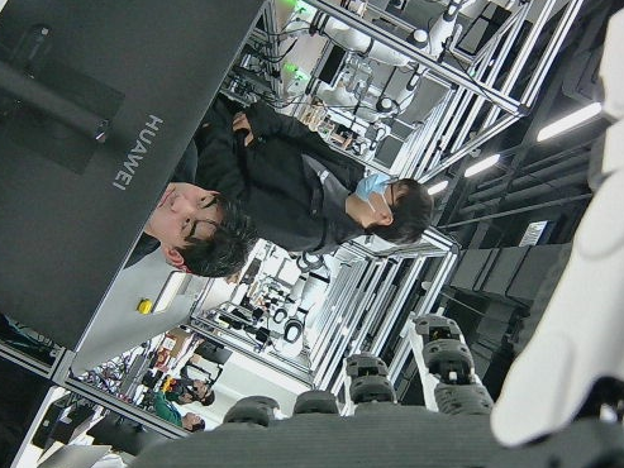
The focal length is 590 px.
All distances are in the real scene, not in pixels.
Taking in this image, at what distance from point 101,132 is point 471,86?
1927 mm

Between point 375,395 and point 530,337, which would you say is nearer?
point 530,337

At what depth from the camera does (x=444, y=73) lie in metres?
2.340

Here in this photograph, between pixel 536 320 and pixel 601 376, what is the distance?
2.3 centimetres

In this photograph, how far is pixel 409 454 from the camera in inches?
3.53

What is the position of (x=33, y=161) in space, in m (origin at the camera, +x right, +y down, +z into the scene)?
(-0.364, -0.095, 0.784)

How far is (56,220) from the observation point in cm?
77.5

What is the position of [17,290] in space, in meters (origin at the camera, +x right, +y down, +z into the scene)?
(-0.385, 0.074, 0.774)

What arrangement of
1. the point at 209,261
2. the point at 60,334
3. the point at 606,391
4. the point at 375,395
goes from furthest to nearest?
the point at 209,261, the point at 60,334, the point at 375,395, the point at 606,391

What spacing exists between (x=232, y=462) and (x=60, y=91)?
2.637 ft

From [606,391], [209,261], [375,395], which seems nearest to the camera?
[606,391]

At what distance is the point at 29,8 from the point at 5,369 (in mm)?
1994

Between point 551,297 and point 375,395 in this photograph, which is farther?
point 375,395

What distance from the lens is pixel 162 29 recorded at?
79.9 cm

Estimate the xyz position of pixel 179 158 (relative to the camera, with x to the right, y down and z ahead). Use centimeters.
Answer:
(-17.4, -9.8, 78.1)

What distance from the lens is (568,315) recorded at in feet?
0.273

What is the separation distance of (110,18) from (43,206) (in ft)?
0.873

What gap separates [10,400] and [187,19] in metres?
2.132

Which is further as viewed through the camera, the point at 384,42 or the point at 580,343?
the point at 384,42

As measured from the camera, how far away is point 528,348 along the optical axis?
0.087 m

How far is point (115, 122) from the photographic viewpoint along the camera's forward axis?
30.82 inches

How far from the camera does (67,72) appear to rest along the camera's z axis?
0.797m

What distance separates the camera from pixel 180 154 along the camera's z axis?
78.1 cm
